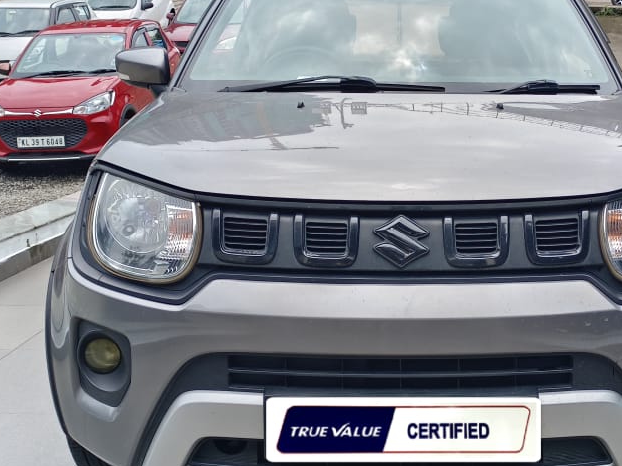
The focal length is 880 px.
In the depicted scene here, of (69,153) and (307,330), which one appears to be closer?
(307,330)

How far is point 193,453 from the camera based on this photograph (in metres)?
2.14

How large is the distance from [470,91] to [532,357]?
1.19 m

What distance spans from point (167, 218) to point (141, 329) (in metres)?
0.29

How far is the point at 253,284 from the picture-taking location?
210 cm

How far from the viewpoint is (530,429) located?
2.03 m

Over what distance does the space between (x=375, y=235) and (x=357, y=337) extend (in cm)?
25

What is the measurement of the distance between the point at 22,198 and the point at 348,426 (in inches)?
289

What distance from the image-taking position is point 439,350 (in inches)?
79.6

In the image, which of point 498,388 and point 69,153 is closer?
point 498,388

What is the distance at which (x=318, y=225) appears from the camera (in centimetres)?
213

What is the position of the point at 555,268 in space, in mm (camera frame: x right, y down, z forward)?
(597, 89, 2102)

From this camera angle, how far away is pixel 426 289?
206 centimetres

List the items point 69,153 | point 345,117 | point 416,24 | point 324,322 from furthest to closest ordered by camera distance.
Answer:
point 69,153
point 416,24
point 345,117
point 324,322

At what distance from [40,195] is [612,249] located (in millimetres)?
7559

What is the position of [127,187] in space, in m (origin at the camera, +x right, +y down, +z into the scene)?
(-0.48, -0.12, 2.35)

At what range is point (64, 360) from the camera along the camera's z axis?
2338 millimetres

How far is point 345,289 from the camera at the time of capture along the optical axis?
2.07 m

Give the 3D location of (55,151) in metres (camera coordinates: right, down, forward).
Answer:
(-2.61, -0.85, 9.33)

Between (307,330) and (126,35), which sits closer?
(307,330)

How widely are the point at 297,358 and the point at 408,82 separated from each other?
1.29 m

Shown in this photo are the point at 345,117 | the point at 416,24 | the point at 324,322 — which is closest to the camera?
the point at 324,322

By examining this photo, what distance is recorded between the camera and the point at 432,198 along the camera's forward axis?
2093mm
